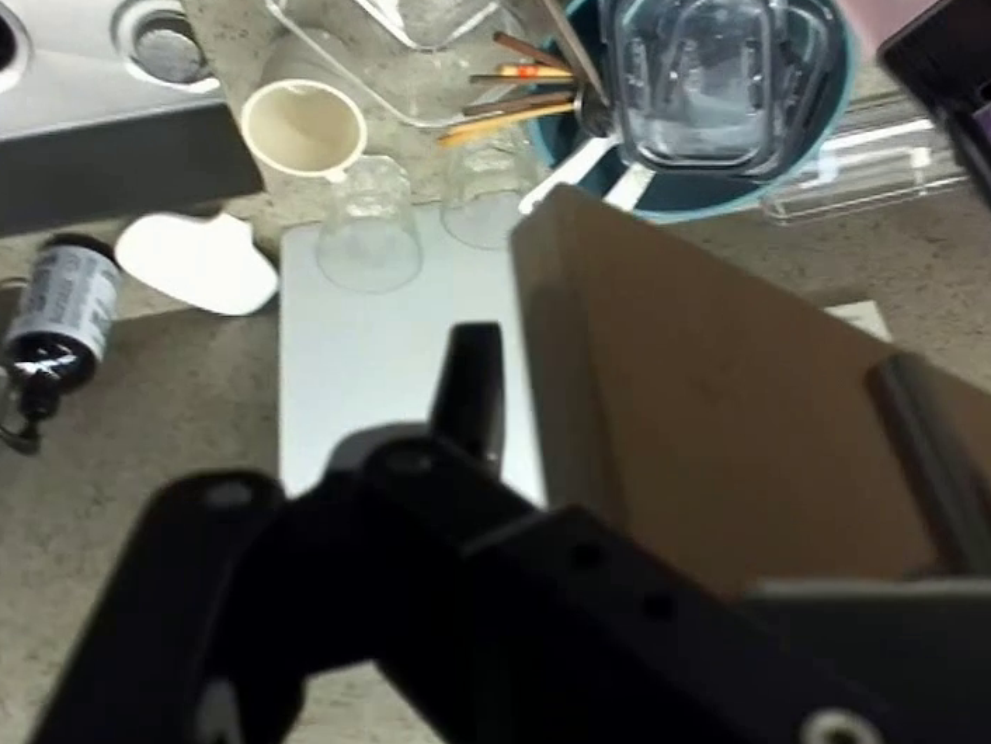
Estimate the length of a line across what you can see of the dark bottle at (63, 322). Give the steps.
True size: about 19.9 cm
Endpoints: (16, 448), (95, 241)
Size in pixels = sqrt((95 - 16)^2 + (448 - 241)^2) = 222 px
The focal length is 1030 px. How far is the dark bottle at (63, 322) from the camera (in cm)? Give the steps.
Depth = focal length * true size / size in pixels = 1030 * 19.9 / 222 = 92.3 cm
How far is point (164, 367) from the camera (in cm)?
96.3
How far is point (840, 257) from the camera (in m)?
0.965
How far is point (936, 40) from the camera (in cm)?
63.3
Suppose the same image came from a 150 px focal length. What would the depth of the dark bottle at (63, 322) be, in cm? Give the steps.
Depth = focal length * true size / size in pixels = 150 * 19.9 / 222 = 13.4 cm
